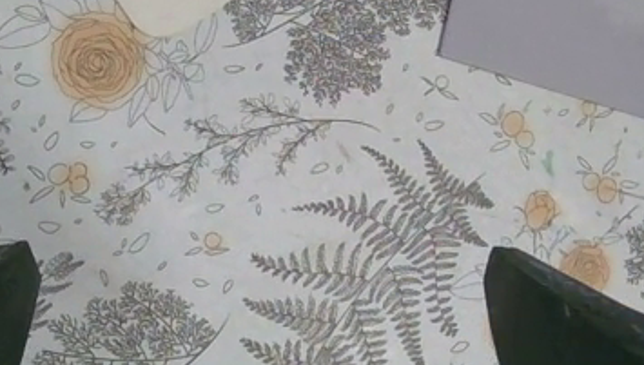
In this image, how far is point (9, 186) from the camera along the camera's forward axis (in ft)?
1.048

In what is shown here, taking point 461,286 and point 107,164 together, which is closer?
point 107,164

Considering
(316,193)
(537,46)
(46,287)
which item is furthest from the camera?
(537,46)

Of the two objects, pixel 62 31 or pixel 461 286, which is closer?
pixel 62 31

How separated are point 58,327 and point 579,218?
25.3 centimetres

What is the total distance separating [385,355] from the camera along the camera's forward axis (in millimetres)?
367

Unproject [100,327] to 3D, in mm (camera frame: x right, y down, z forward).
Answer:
(-95, 62, 330)

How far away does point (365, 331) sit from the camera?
364 millimetres

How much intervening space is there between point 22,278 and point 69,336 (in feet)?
0.652

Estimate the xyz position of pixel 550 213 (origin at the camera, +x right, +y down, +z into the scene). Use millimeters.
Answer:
(111, 15, 391)

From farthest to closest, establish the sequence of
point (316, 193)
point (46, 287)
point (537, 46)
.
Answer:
point (537, 46) → point (316, 193) → point (46, 287)

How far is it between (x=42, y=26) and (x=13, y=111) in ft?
0.126

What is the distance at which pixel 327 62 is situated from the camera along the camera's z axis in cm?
35.9

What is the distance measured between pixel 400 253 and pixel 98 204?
0.458 feet

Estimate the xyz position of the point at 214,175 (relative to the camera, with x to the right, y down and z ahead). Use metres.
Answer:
(-0.048, -0.003, 0.344)

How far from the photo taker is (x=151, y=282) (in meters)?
0.336

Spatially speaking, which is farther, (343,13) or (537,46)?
(537,46)

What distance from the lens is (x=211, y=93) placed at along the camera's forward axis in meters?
0.344

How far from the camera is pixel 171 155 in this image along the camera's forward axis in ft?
1.111

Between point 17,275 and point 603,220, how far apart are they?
32.6 cm

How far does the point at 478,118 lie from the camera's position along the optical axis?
0.380 m

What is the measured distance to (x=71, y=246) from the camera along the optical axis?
1.072ft

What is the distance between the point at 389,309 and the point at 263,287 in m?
0.061
